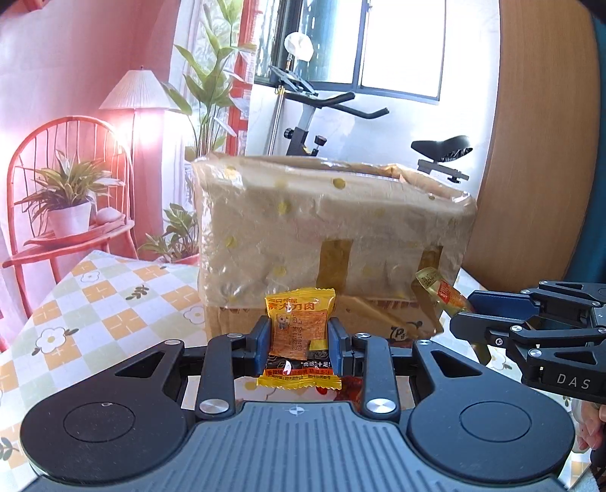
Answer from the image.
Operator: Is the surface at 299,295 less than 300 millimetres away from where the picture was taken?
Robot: Yes.
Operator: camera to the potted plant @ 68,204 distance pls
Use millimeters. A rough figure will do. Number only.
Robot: 581
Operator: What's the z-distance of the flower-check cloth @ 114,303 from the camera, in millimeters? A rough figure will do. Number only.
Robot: 378
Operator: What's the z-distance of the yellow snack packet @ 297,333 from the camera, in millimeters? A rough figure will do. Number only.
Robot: 144
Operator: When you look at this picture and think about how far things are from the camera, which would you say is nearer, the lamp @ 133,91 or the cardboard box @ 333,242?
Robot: cardboard box
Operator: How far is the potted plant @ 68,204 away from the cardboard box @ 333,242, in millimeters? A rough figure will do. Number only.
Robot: 749
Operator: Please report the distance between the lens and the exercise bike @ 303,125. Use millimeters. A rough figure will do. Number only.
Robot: 1188
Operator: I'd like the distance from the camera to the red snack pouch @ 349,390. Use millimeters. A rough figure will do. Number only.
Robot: 287
